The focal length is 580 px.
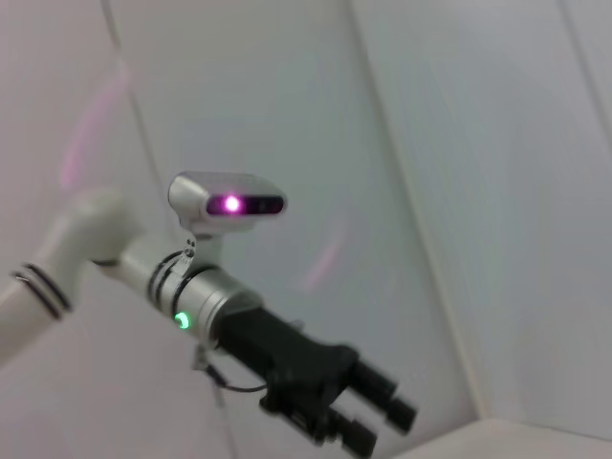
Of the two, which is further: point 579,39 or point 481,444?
point 481,444

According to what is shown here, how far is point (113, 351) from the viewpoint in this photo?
81.4cm

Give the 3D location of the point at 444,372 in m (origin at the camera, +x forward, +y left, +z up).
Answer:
(0.940, -0.213, -0.229)

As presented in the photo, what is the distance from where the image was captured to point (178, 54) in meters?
0.859

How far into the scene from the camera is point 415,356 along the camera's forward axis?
0.931 metres

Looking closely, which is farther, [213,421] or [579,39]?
[213,421]

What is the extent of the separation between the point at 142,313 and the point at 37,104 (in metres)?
0.321

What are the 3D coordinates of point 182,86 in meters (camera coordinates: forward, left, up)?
(0.865, 0.194, 0.215)

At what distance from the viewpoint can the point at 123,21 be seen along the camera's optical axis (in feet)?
2.712

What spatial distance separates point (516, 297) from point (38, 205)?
648 mm

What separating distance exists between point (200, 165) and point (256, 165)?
8.6cm

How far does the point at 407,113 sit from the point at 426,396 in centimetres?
44.9

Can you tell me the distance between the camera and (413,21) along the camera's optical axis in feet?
2.635

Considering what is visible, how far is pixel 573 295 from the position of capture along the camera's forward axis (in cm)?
66.3

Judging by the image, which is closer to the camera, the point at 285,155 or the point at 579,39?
the point at 579,39

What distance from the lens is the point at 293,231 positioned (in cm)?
89.8

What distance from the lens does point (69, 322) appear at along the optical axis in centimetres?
79.6

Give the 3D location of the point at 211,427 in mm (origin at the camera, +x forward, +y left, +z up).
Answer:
(846, 146, -286)

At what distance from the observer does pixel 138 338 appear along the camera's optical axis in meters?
0.825

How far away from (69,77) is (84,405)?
17.88 inches

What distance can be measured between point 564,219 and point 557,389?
23.3 cm
